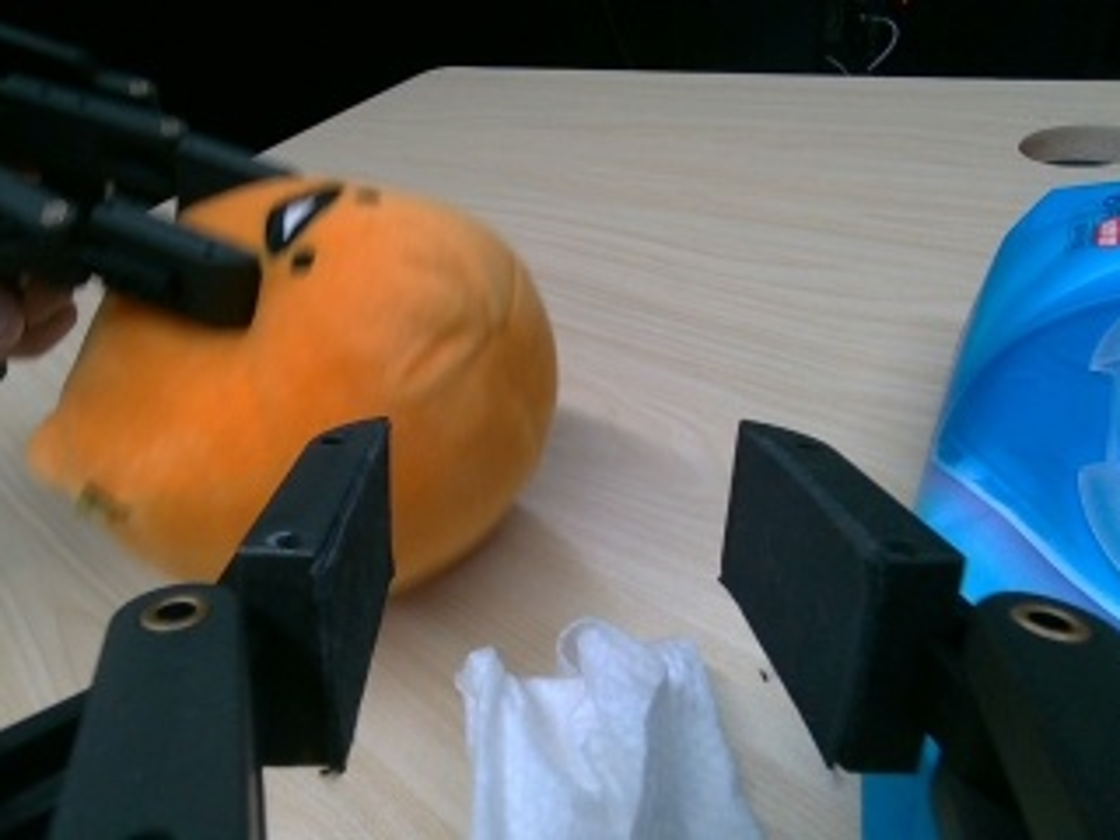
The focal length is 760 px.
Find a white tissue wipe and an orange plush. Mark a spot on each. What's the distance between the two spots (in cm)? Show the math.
White tissue wipe: pixel (596, 743), depth ≈ 15.9 cm
Orange plush: pixel (397, 334), depth ≈ 16.7 cm
Difference across the image ≈ 9.7 cm
Depth difference = 16.7 − 15.9 = 0.8 cm
Total distance = √(difference across the image² + depth difference²) = √(9.7² + 0.8²) = 9.7 cm
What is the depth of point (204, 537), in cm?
18.1
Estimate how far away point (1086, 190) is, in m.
0.20
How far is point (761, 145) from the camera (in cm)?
43.7
